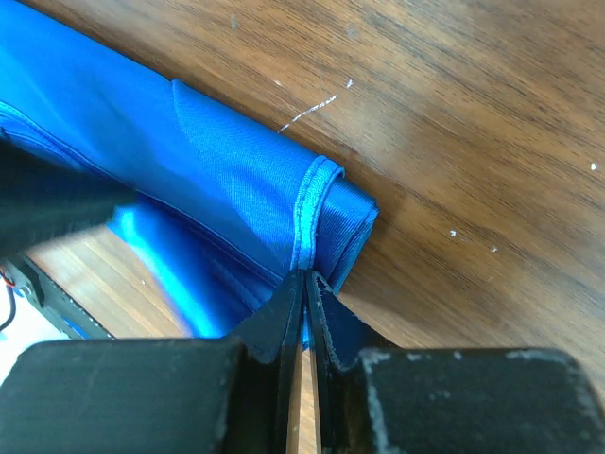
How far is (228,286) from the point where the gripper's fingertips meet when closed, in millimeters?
33

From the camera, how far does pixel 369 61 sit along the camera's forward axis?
9.7 centimetres

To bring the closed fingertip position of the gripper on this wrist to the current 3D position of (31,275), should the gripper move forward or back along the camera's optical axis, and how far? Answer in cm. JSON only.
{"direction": "forward", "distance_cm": 25.2}

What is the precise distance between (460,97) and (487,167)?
0.75 inches

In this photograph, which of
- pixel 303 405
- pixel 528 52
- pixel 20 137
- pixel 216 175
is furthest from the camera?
pixel 20 137

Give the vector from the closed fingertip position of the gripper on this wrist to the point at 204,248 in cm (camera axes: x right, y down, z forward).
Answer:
(-4.3, -1.1, 0.7)

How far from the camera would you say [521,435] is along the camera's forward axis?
0.029 m

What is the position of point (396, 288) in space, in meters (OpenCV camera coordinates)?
(0.031, 0.020, 0.133)

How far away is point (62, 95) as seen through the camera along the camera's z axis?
0.162 meters

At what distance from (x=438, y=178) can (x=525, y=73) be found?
0.033m

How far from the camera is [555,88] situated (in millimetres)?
79

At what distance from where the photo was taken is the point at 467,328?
0.412 ft

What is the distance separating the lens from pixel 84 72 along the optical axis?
14.8 cm

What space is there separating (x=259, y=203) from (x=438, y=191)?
0.194 ft

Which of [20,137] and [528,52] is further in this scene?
[20,137]

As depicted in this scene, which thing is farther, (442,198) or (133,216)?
(133,216)

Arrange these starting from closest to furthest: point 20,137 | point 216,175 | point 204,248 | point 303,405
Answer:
point 303,405, point 216,175, point 204,248, point 20,137

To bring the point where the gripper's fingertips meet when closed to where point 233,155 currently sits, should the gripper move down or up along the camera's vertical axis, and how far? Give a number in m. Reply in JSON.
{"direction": "up", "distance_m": 0.044}

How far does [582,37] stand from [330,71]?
58 millimetres

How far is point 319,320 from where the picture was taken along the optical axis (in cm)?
9.3

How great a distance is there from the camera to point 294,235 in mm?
125

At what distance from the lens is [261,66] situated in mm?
115

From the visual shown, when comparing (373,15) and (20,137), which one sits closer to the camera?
(373,15)

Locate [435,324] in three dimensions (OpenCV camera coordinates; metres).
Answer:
(0.045, 0.033, 0.133)

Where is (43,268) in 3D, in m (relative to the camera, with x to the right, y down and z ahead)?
(-0.280, 0.037, 0.386)

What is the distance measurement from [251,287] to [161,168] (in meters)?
0.062
